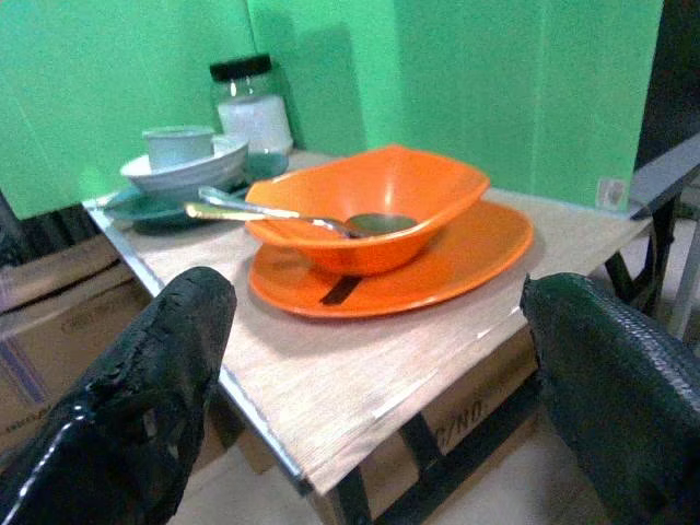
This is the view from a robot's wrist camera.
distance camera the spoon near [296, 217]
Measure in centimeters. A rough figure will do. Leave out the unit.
36
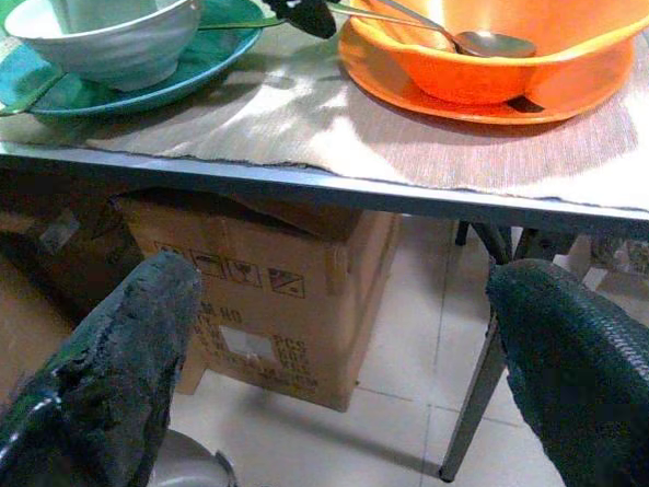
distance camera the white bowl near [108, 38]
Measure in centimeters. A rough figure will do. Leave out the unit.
30
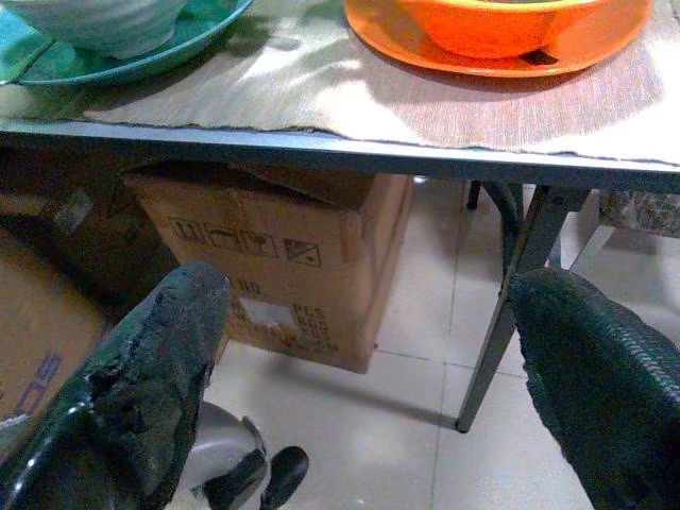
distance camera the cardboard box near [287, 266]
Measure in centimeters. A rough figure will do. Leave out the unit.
63
